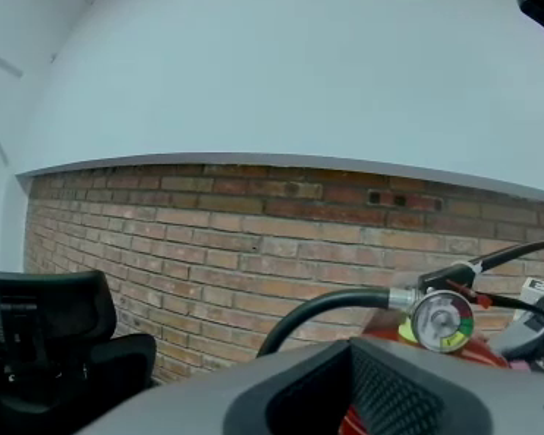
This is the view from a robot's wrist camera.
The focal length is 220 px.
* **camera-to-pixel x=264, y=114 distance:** 0.58 meters
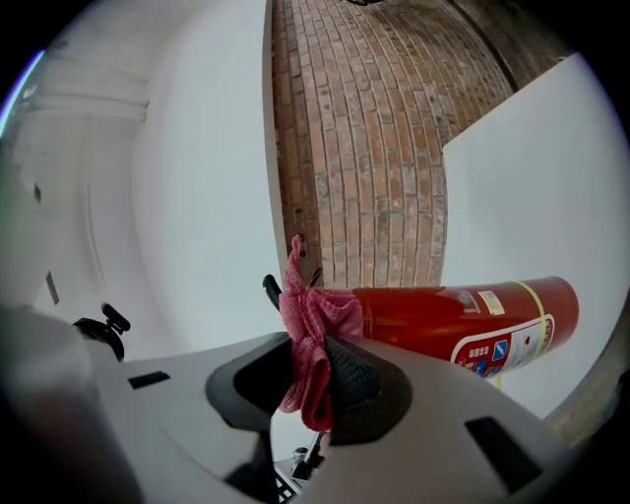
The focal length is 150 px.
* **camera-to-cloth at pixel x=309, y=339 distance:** 0.09 meters
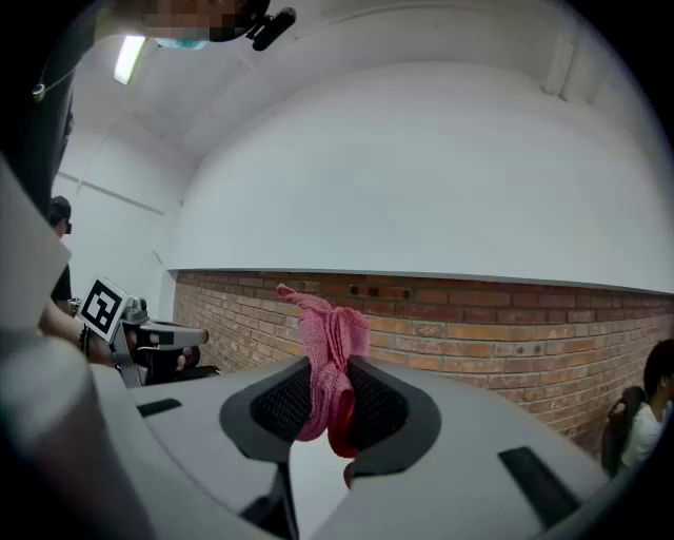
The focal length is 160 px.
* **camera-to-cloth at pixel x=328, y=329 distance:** 0.10 meters
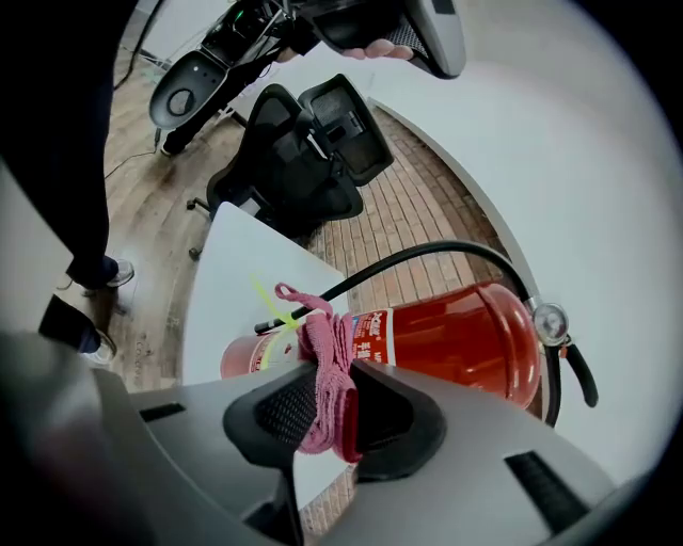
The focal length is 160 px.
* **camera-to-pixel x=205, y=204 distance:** 0.84 meters
